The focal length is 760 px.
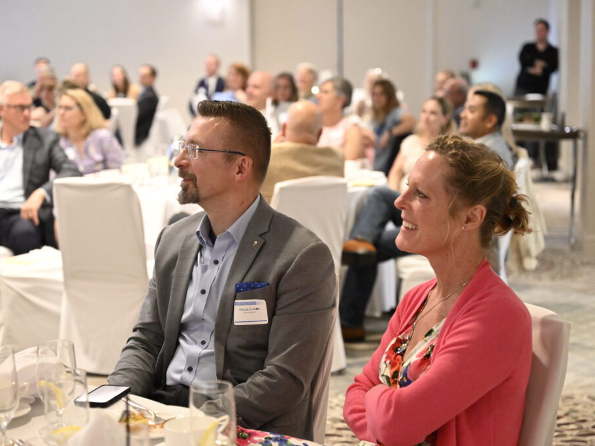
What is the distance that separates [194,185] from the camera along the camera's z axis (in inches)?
84.8

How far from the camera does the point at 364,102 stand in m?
9.32

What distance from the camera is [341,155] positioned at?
14.9ft

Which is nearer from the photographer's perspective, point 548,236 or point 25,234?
point 25,234

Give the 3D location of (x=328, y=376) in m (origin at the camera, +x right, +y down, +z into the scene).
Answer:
(0.08, 0.41, 2.01)

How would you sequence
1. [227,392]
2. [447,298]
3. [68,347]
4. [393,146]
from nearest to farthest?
[227,392] < [68,347] < [447,298] < [393,146]

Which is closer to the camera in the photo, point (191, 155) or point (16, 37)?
point (191, 155)

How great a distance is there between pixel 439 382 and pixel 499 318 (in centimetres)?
17

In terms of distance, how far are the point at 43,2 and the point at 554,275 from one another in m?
11.7

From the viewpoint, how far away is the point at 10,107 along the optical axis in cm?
507

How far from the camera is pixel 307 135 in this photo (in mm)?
4430

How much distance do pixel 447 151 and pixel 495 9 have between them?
1340cm

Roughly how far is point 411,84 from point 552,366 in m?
13.1

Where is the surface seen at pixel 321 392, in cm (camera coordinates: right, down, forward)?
(6, 45, 201)

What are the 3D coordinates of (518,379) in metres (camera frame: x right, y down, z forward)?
(0.44, 0.31, 1.52)

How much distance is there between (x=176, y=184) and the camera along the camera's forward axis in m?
4.86

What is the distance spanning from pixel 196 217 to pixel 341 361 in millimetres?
1942

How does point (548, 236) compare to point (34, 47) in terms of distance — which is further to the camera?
point (34, 47)

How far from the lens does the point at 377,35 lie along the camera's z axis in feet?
47.3

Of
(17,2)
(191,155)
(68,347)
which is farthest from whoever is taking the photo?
(17,2)

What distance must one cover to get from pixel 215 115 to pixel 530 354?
1.10 m

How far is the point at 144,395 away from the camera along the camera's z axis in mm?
2082

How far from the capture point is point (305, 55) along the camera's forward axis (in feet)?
48.2
